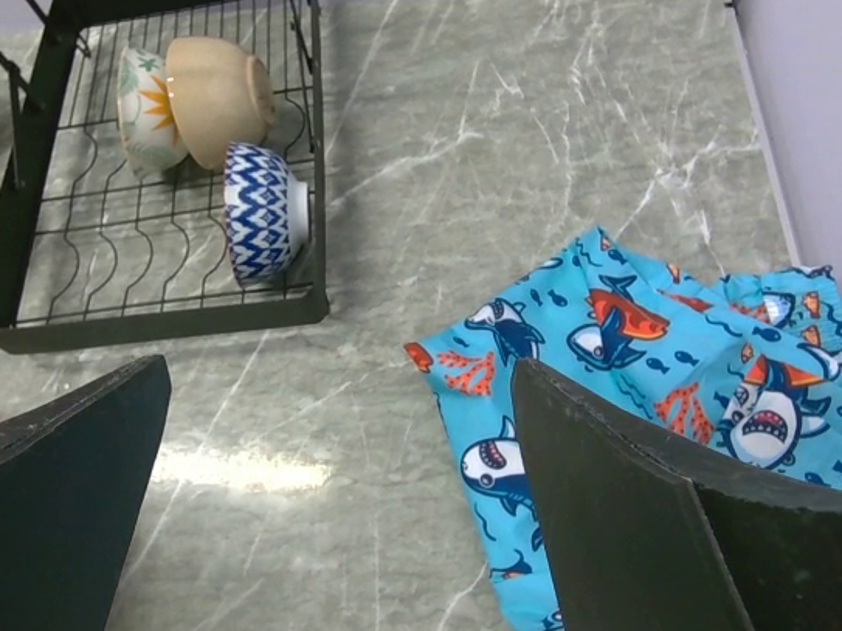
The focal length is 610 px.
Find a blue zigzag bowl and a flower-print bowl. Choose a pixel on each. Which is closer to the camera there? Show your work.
Blue zigzag bowl: pixel (262, 210), depth ~ 43.9 cm
Flower-print bowl: pixel (143, 110), depth ~ 50.5 cm
Compare the depths: 43.9 < 50.5
Answer: blue zigzag bowl
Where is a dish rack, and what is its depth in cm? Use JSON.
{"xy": [146, 323], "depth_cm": 46.9}
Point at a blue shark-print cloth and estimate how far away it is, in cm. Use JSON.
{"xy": [656, 377], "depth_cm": 39.9}
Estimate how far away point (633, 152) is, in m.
0.536
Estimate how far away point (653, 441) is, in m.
0.091
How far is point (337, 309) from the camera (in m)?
0.514
